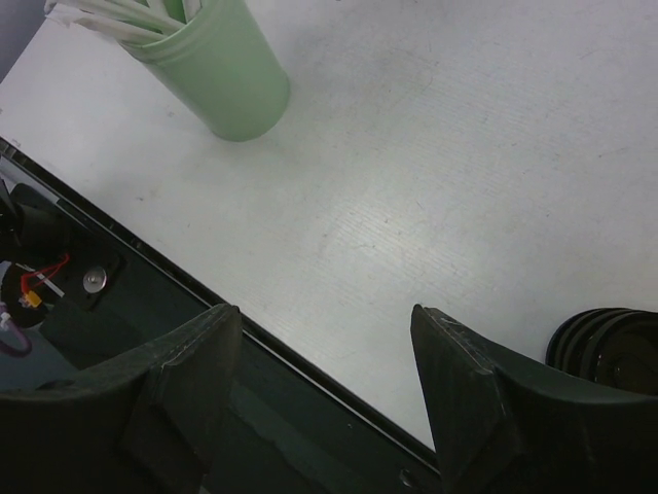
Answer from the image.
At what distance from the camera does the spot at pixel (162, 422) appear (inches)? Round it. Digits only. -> 3
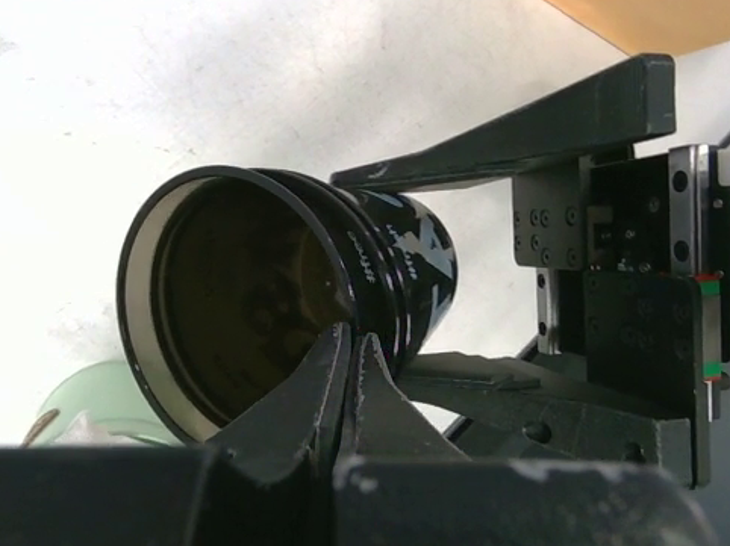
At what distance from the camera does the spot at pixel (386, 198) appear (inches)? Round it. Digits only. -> 8
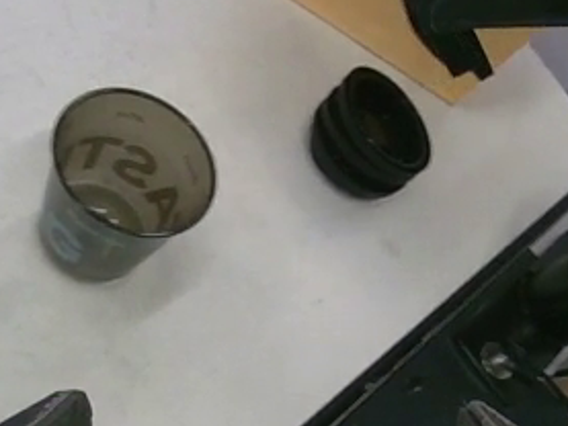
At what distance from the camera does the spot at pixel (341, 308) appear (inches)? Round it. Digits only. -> 22
